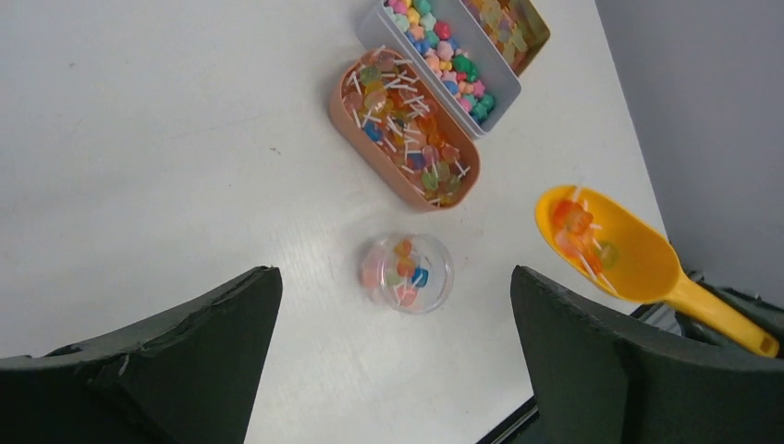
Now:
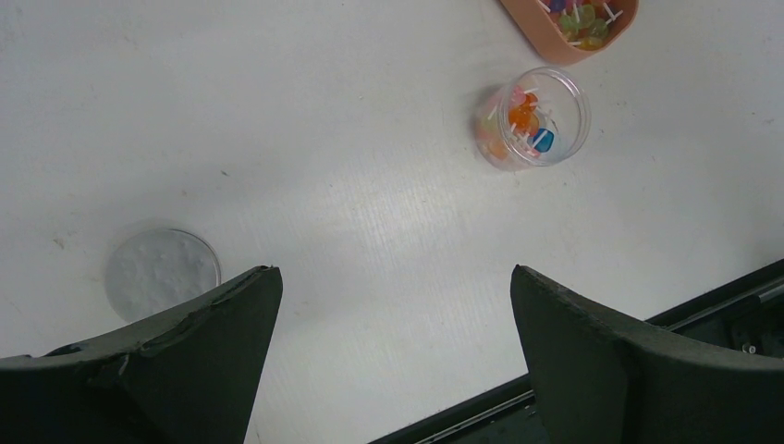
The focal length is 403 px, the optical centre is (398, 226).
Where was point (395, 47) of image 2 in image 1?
[282, 217]
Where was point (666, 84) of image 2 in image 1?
[510, 211]
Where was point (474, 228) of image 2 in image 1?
[369, 365]
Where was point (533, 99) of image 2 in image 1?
[408, 246]
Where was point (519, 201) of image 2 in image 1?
[405, 332]
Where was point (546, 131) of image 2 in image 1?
[422, 271]
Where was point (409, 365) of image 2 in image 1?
out of view
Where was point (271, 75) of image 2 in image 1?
[162, 261]
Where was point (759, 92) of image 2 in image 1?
hidden
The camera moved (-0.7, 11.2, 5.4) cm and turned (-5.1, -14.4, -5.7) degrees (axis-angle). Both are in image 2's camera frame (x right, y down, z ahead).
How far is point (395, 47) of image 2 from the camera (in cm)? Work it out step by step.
Same point in image 1: (282, 217)
Lens distortion: small
Corrected for the turn = (282, 217) rotated by (5.1, 14.4, 5.7) degrees = (389, 176)
Shift in y = 176 - 47 = 129 px
Pixels from centre = 176 - 226 = -50 px
Depth = (focal length · move down - pixels from centre · move ahead) / shift = (403 · 11.2 - (-50) · 5.4) / 129 = (4513.6 - (-270)) / 129 = 4783.6 / 129 = 37.1 cm
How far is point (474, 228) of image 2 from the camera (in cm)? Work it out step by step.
Same point in image 1: (369, 365)
Lens distortion: small
Corrected for the turn = (369, 365) rotated by (5.1, 14.4, 5.7) degrees = (459, 328)
Shift in y = 328 - 228 = 100 px
Pixels from centre = 328 - 226 = 102 px
Depth = (focal length · move down - pixels from centre · move ahead) / shift = (403 · 11.2 - 102 · 5.4) / 100 = (4513.6 - 550.8) / 100 = 3962.8 / 100 = 39.6 cm
